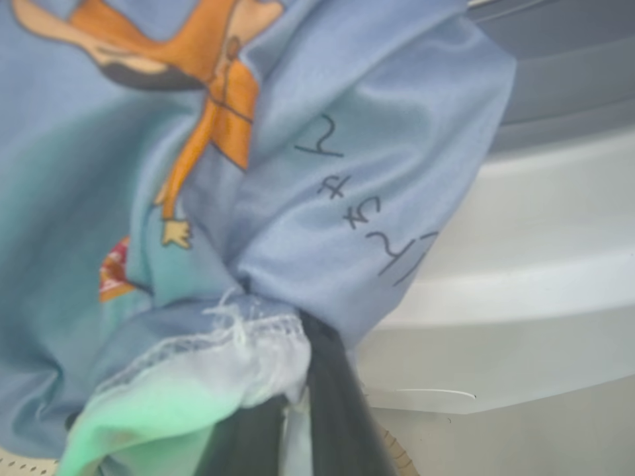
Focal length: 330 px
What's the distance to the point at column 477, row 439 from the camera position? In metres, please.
~0.341 metres
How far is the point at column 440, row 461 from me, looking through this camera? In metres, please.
~0.317 metres
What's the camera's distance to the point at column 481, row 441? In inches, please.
~13.4 inches
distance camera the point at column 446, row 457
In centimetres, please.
~32.1 centimetres
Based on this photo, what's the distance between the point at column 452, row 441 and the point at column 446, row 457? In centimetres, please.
~1.8 centimetres
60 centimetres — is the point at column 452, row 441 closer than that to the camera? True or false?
true
